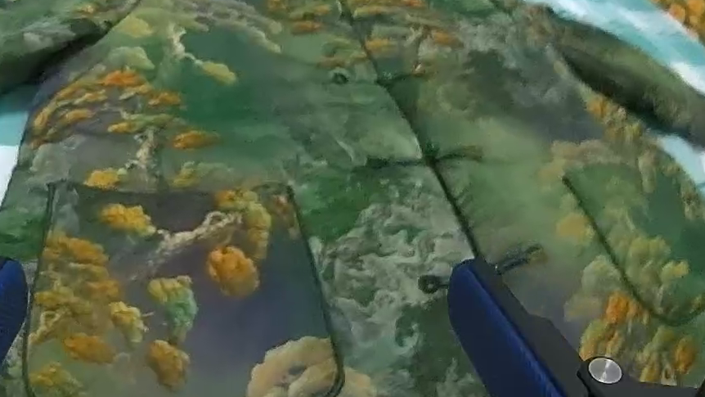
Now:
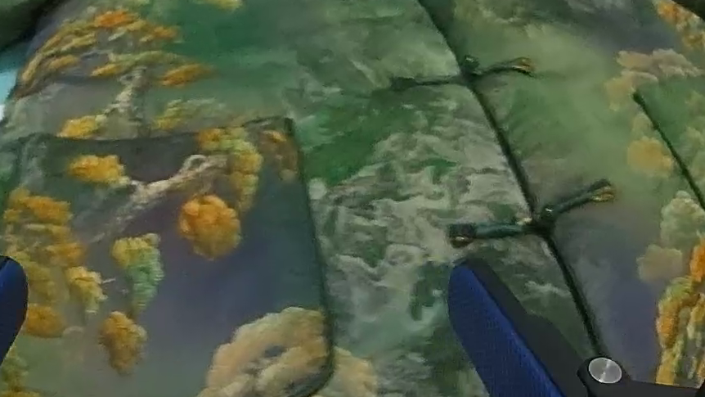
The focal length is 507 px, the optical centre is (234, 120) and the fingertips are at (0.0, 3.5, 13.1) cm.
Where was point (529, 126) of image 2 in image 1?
[478, 202]
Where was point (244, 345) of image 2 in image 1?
[273, 365]
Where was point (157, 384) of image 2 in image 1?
out of view
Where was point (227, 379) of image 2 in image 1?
[263, 391]
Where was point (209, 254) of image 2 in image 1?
[234, 294]
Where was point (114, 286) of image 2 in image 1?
[154, 319]
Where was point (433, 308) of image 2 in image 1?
[413, 337]
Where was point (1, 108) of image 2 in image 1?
[14, 150]
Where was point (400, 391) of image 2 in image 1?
out of view
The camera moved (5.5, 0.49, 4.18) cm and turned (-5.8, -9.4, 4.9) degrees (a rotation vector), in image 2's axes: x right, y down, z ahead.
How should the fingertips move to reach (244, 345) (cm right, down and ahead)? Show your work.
In image 1: (273, 365)
Lens distortion: large, but it mostly cancels out here
Corrected for the turn = (273, 365) rotated by (5.8, 9.4, -4.9) degrees = (374, 303)
Shift in x = 374 - 244 = 130 px
Pixels from centre = 374 - 234 = 140 px
Depth = (focal length · move right - pixels from centre · move ahead) / shift = (507 · 5.5 - 140 · 4.18) / 130 = (2788.5 - 585.2) / 130 = 2203.3 / 130 = 16.9 cm
Right of the camera ≈ 0.4 cm
Down from the camera ≈ 8.1 cm
Offset = (right, down, depth) - fingertips = (0.4, 8.1, 16.9) - (0.0, 3.5, 13.1) = (0.4, 4.6, 3.8) cm
If I closed now, would that point be between the fingertips? no
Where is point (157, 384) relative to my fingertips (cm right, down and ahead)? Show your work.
In image 1: out of view, so can't triangulate
Estimated depth ≈ 15.8 cm
Right of the camera ≈ -2.7 cm
Down from the camera ≈ 9.2 cm
Offset = (right, down, depth) - fingertips = (-2.7, 9.2, 15.8) - (0.0, 3.5, 13.1) = (-2.7, 5.7, 2.7) cm
If I closed now, would that point be between the fingertips? no
